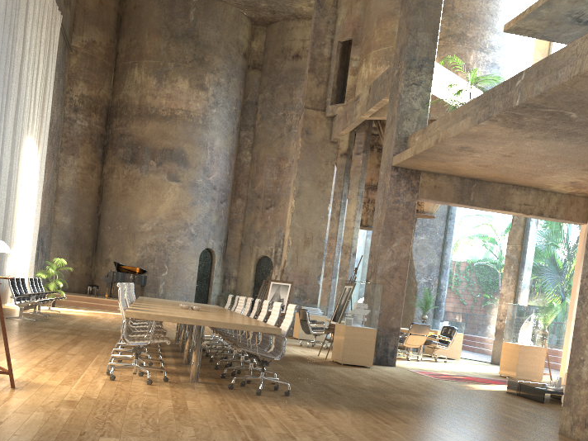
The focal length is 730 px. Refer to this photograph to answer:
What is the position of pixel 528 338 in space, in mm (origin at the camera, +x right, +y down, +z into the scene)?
(10719, 5361, 32984)

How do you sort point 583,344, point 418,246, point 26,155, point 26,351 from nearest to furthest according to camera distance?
point 583,344, point 26,351, point 26,155, point 418,246

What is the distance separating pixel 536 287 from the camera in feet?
124

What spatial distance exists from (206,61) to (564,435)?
73.9 feet

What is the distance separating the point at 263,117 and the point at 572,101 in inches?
811

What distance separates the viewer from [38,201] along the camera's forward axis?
21492 mm

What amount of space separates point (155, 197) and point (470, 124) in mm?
17542

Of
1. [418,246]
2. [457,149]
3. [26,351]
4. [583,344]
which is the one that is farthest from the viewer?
[418,246]

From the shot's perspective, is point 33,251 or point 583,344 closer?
point 583,344

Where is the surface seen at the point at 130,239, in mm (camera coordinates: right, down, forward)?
(-5995, 685, 26670)

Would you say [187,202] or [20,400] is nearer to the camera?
[20,400]

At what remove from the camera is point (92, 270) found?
2779 cm

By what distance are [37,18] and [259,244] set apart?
39.2 ft

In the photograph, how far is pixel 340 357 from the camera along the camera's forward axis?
42.6ft

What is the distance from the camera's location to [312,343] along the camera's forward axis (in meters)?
17.3

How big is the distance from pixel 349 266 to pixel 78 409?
15.0 metres

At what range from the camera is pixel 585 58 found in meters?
8.18

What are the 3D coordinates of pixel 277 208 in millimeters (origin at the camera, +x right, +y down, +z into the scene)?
(-647, -426, 28005)

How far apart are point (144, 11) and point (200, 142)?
5077mm

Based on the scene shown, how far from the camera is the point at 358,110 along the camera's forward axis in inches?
739

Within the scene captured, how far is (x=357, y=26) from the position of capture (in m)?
21.0

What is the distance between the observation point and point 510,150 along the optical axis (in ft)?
39.3

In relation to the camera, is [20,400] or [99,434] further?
[20,400]
